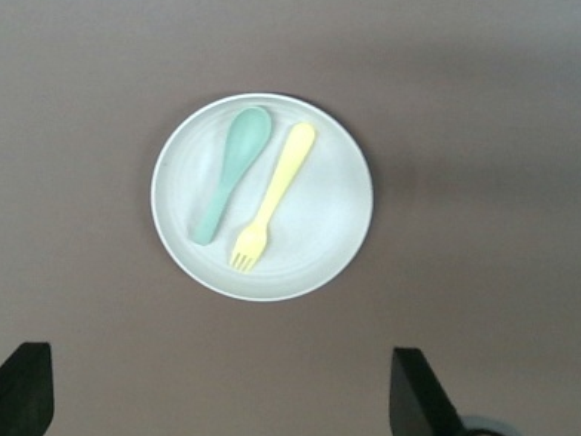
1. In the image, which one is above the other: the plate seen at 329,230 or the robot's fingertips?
the plate seen at 329,230
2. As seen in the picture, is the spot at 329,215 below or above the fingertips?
above
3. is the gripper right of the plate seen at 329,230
no
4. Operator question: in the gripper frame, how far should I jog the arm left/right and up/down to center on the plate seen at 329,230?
right by 7.6 cm, down by 3.5 cm
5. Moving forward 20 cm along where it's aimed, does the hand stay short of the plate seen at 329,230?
yes
